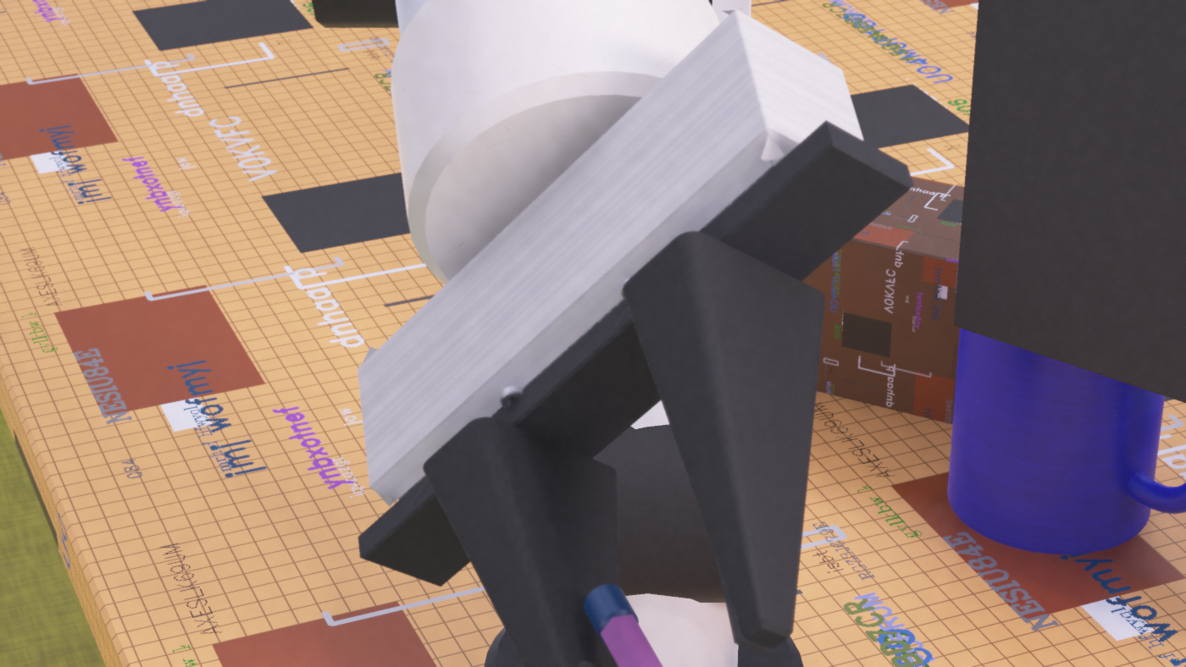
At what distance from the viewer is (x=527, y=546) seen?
1.392ft

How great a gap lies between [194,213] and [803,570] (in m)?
0.405

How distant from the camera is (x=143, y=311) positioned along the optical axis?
42.53 inches

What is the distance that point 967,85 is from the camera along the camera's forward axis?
4.276 feet

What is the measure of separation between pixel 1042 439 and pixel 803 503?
0.504 metres

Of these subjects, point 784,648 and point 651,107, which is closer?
point 651,107

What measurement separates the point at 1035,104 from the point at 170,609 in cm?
35.3

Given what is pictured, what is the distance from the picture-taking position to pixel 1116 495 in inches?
35.47

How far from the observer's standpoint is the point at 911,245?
97.0 centimetres

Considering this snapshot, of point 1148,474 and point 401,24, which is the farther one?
point 1148,474

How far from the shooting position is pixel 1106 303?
0.791m

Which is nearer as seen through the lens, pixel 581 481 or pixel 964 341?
pixel 581 481

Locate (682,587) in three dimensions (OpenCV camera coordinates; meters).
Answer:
(0.027, 0.076, 0.737)

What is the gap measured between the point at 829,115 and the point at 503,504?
0.089 metres

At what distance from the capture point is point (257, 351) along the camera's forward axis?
3.436ft

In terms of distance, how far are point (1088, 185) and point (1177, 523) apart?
0.201 m

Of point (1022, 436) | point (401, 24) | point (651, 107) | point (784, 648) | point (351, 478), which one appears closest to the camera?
point (651, 107)

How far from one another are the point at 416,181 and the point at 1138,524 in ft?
1.732

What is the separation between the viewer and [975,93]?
792mm

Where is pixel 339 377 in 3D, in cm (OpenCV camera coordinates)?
(-10.6, 1.8, 102.8)

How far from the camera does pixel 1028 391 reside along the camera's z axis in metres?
0.880

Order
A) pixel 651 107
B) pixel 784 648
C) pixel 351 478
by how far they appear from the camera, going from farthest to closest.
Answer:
pixel 351 478 > pixel 784 648 > pixel 651 107

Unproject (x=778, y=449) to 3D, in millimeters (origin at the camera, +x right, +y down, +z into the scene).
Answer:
(30, 19, 401)
